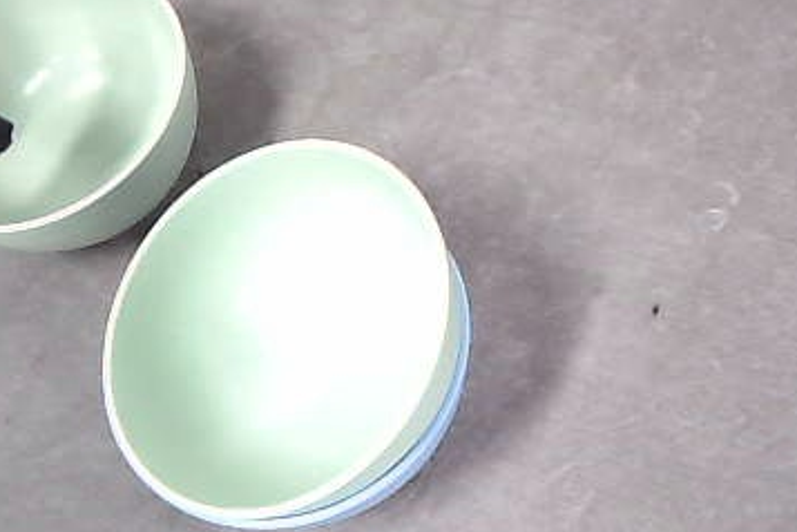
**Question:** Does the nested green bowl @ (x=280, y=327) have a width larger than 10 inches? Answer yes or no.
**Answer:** no

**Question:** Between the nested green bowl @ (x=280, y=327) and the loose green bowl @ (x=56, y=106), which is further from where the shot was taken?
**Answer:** the loose green bowl

